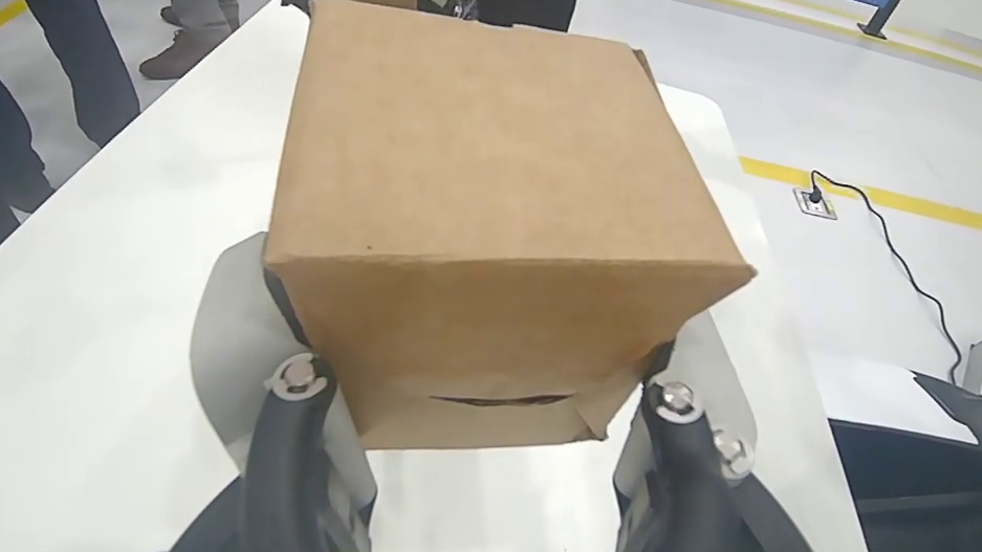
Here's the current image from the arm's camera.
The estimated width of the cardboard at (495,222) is 7.9 centimetres.
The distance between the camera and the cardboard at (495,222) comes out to 8.0 centimetres.
